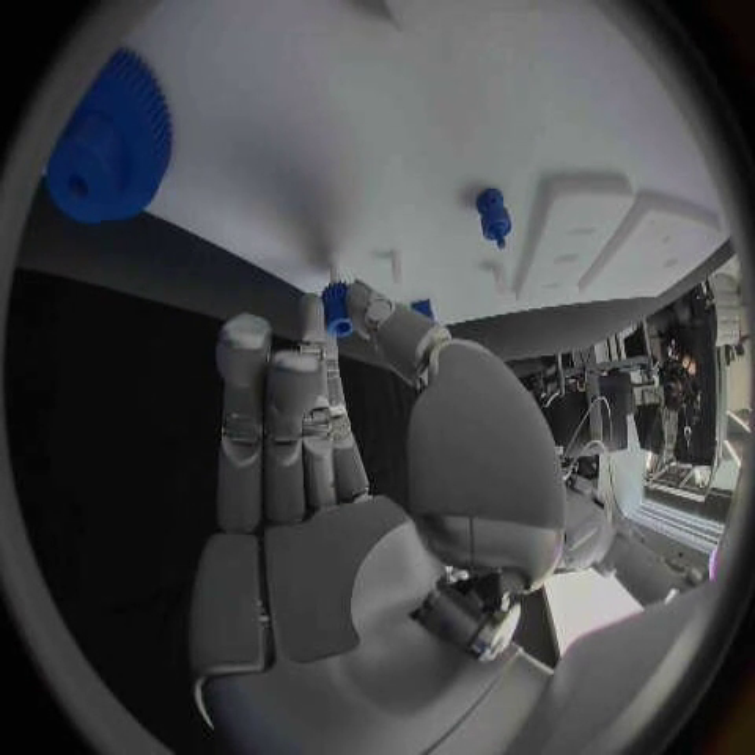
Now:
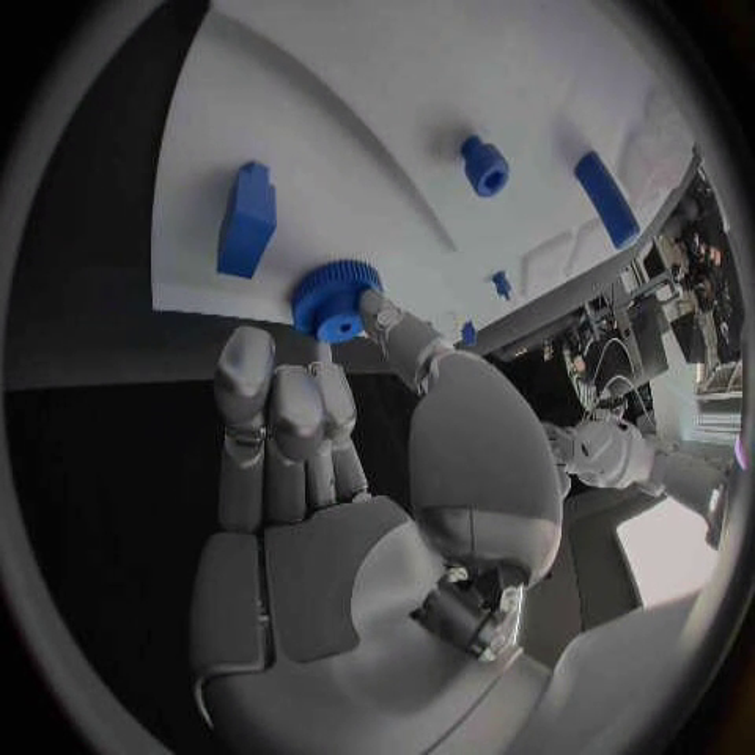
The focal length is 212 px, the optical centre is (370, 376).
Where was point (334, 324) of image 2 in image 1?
moved
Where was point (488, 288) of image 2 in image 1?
[465, 232]
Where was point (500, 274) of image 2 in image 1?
[495, 195]
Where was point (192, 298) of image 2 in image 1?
moved
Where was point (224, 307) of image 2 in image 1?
moved
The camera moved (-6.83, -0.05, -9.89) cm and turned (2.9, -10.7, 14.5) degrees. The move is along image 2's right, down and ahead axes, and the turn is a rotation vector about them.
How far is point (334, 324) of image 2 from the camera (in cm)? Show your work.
Same point in image 1: it moved, so can't triangulate
Depth by eye ≈ 12.1 cm
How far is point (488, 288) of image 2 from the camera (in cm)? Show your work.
Same point in image 1: (465, 232)
Lens distortion: too large to triangulate
Depth by eye ≈ 19.5 cm
